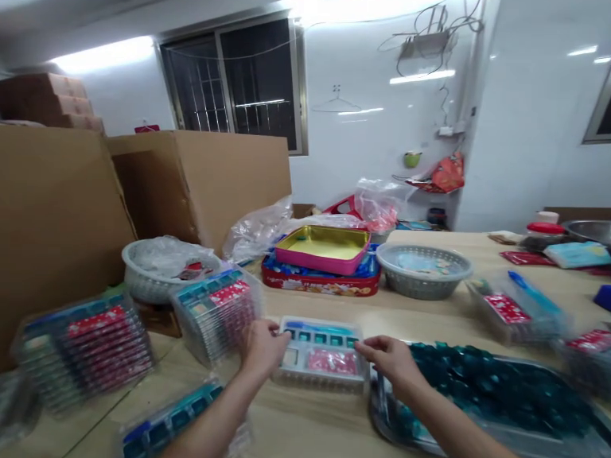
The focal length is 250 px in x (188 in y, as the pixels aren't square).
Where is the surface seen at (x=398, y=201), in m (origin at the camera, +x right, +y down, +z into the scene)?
(0.369, -0.151, 1.038)

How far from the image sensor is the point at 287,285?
0.742 meters

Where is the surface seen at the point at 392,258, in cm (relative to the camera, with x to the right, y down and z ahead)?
(25.4, 11.5, 78.7)

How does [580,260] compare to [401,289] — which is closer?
[401,289]

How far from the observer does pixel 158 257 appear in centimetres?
51.4

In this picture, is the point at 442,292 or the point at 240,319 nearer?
the point at 240,319

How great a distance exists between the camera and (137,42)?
1.724 metres

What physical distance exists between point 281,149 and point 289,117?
134.5cm

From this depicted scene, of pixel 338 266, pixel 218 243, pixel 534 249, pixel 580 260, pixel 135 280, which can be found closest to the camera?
pixel 135 280

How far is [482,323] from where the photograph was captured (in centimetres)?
63.5

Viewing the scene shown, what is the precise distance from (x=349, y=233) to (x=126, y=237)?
65.5 cm

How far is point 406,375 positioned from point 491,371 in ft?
0.688

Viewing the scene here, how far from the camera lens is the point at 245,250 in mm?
809

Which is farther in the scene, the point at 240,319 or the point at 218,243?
the point at 218,243

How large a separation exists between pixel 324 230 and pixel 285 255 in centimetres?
25.0

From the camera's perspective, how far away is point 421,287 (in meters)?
0.681

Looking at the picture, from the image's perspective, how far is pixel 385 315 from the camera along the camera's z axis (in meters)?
0.661

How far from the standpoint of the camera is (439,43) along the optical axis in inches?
57.96

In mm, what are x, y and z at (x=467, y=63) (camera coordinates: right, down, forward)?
(981, -1336, 1500)

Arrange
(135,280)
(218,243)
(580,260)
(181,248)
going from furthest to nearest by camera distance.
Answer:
(580,260) > (218,243) > (181,248) > (135,280)

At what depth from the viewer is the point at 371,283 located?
0.722 m

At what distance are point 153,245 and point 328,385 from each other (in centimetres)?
47.7

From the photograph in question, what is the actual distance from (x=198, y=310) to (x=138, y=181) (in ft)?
2.124
